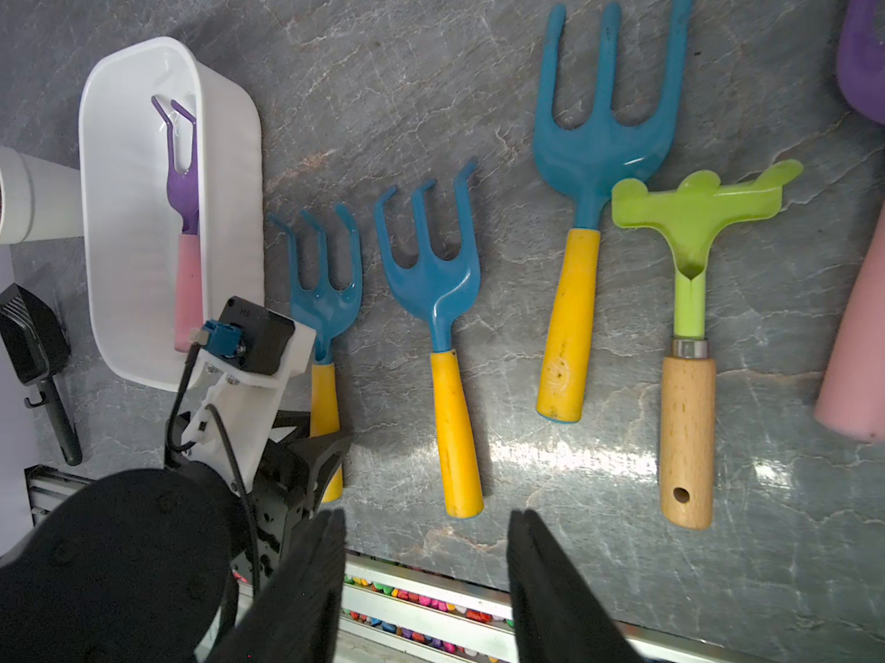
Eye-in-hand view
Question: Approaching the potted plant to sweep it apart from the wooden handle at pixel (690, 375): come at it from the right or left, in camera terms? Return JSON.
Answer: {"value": "right"}

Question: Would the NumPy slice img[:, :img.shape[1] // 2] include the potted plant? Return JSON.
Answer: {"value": "yes"}

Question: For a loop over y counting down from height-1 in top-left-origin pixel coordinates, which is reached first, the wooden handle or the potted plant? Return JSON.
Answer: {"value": "the wooden handle"}

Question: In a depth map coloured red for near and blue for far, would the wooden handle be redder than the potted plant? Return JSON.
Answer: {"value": "yes"}

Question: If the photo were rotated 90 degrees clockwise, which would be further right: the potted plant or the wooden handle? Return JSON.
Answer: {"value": "the potted plant"}

